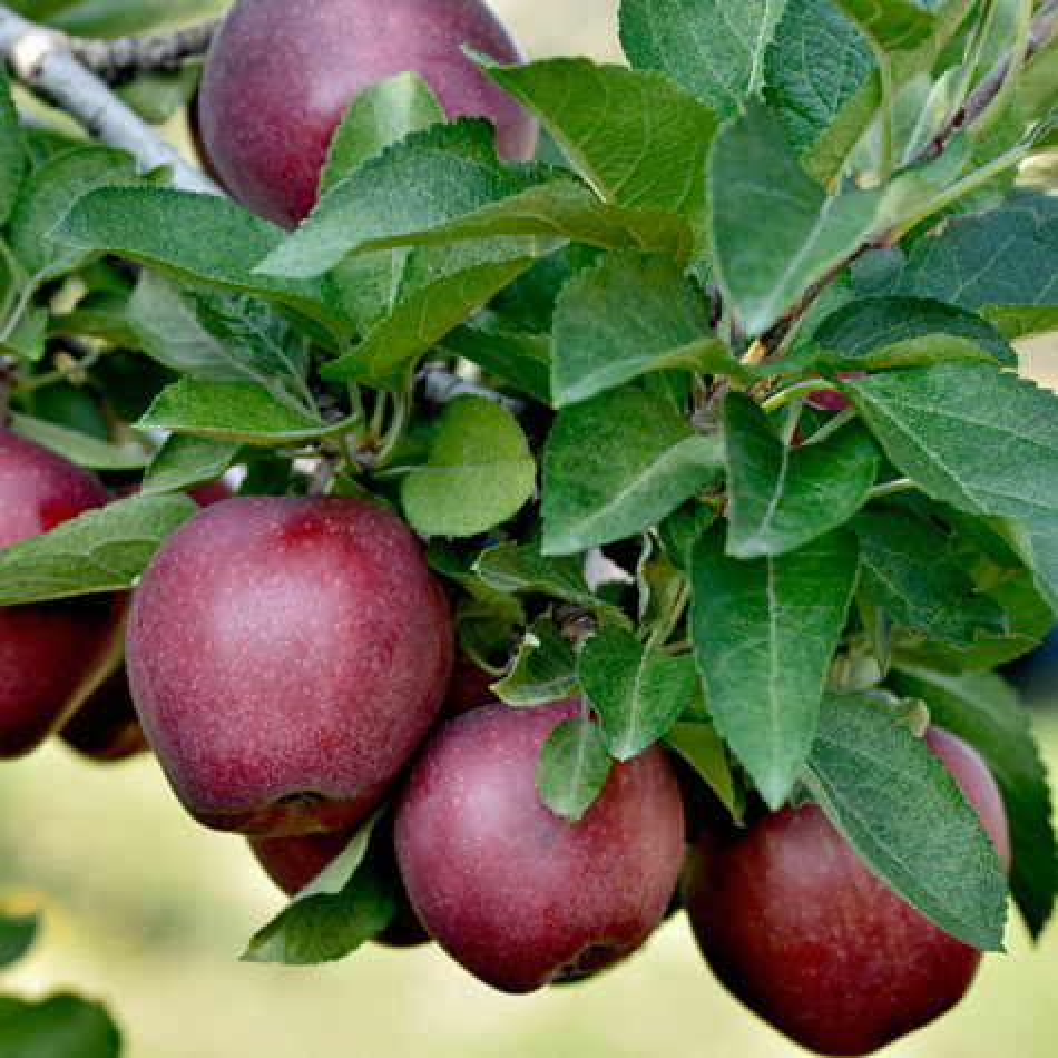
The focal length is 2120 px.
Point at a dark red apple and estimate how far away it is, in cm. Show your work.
Location: (288, 662)
Opposite edges: (243, 831), (328, 502)
Apparent size = √((328 − 243)² + (831 − 502)²) = 340 px
True size ≈ 8.1 cm
Distance from the camera = focal length × true size ÷ apparent size = 2120 × 8.1 ÷ 340 = 50.5 cm
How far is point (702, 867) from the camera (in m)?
0.579
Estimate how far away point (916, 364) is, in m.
0.450
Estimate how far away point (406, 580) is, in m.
0.510
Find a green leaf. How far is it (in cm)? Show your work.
Location: (557, 221)
Opposite edges: (361, 243), (689, 228)
Apparent size = √((689 − 361)² + (243 − 228)²) = 328 px
True size ≈ 6.7 cm
Distance from the camera = focal length × true size ÷ apparent size = 2120 × 6.7 ÷ 328 = 43.3 cm
